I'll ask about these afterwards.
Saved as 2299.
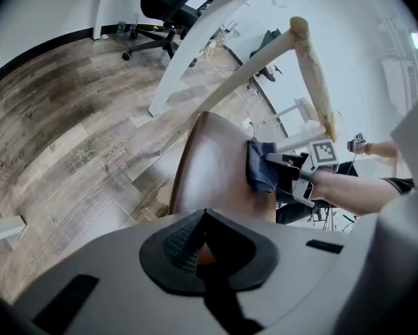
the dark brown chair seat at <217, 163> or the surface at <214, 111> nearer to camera the dark brown chair seat at <217, 163>
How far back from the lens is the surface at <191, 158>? I'd estimate 8.3 in.
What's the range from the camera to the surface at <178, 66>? Roughly 12.4 in from the viewpoint.
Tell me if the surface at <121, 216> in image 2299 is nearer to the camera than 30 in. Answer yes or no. yes
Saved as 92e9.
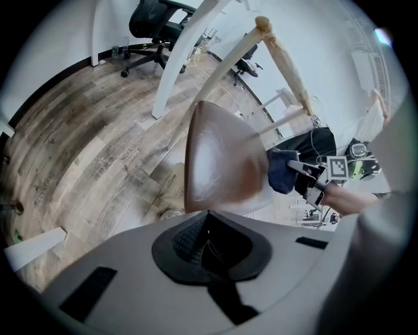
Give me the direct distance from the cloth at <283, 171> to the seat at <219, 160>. The distance is about 8.8 in.
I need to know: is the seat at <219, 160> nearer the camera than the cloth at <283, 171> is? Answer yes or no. yes
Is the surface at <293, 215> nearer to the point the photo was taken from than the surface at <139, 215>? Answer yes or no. no
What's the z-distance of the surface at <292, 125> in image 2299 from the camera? Its depth is about 85.8 in.
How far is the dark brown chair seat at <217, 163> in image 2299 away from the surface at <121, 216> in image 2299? Approximately 19.3 in.
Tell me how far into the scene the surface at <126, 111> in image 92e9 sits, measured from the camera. The camera is 19.1 in from the surface at <126, 111> in image 92e9.
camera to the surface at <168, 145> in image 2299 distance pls The camera is 18.9 in from the surface at <168, 145> in image 2299.
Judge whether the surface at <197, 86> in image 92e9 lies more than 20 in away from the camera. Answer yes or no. yes
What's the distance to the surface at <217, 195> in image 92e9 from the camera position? 8.3 in from the camera.
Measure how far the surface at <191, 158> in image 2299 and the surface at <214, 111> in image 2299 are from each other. Approximately 34.7 in.
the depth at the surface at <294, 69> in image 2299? Estimated at 56.8 in.
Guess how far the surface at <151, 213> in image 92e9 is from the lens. Somewhere near 17.9 in.
